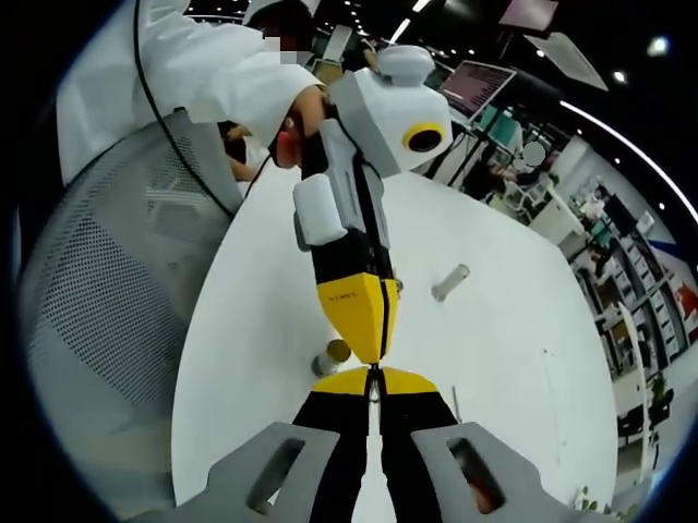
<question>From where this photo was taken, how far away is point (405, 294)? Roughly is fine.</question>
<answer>31 centimetres from the camera.</answer>
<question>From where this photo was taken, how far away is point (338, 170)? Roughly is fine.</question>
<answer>11 centimetres from the camera.</answer>
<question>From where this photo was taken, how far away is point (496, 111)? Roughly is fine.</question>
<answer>125 centimetres from the camera.</answer>
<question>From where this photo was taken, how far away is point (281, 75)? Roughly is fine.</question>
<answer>12 centimetres from the camera.</answer>
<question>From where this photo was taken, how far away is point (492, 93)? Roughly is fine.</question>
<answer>42 centimetres from the camera.</answer>
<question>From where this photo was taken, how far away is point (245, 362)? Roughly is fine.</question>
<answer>19 centimetres from the camera.</answer>
